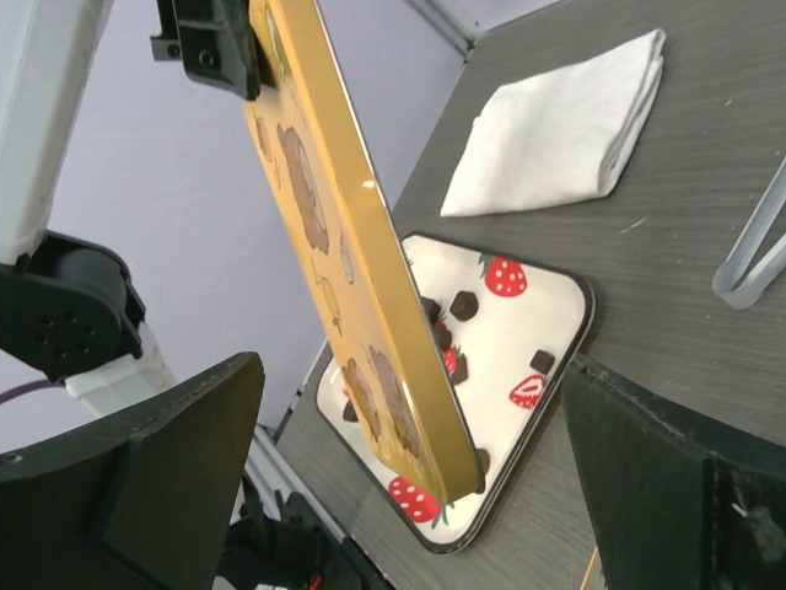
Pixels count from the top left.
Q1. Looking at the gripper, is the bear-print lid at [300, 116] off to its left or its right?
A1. Pretty sure it's left.

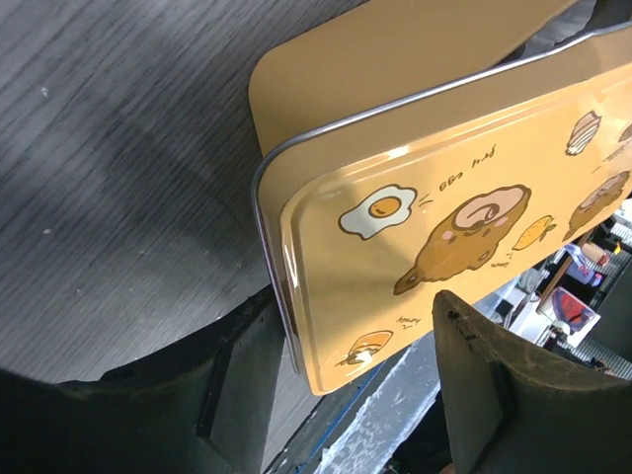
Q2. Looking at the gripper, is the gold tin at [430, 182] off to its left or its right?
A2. Pretty sure it's right.

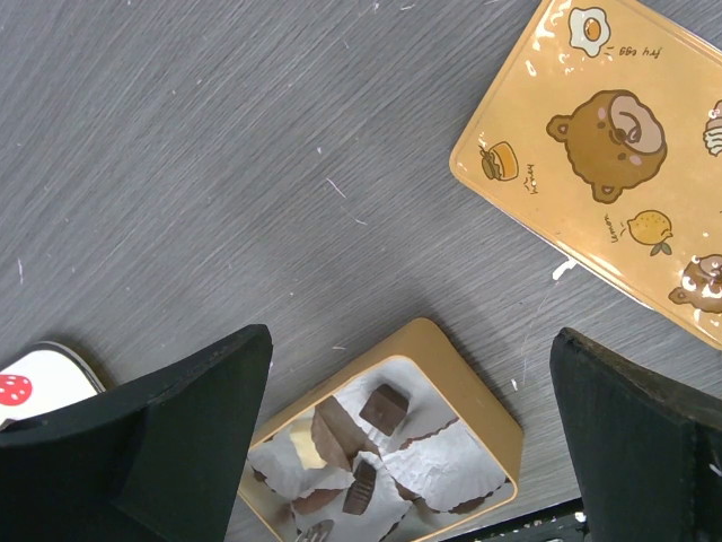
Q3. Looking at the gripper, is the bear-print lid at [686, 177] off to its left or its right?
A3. Pretty sure it's right.

